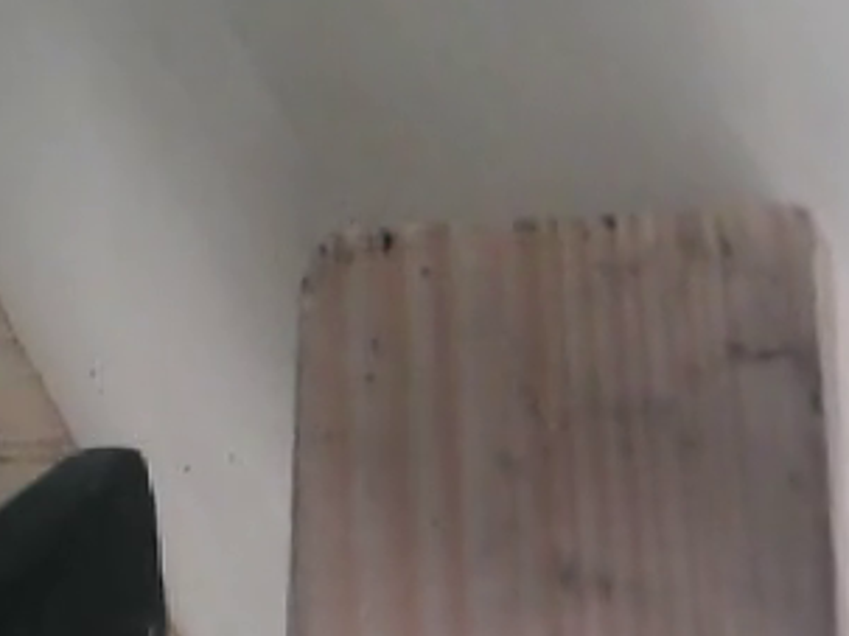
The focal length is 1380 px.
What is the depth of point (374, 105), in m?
0.194
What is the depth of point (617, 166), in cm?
18.3
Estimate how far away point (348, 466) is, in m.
0.128
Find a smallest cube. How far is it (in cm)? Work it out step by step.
Pixel: (564, 581)
Edge pixels: (295, 500), (830, 500)
Size in pixels = 830 − 295 = 535 px
Physical size ≈ 4.9 cm
Depth = focal length × physical size ÷ size in pixels = 1380 × 4.9 ÷ 535 = 12.6 cm
